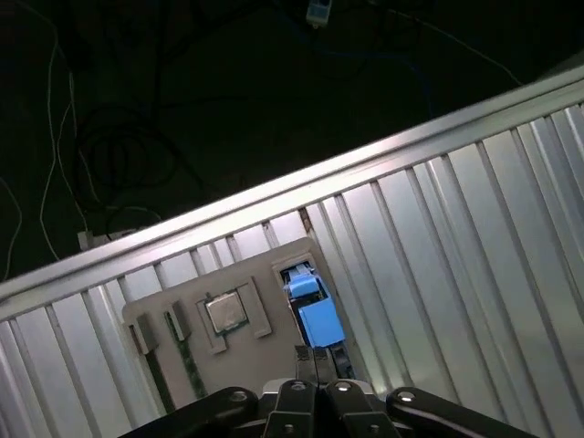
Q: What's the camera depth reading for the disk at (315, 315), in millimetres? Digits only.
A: 212
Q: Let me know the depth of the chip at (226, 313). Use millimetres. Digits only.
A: 352
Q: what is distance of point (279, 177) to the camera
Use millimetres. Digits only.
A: 374
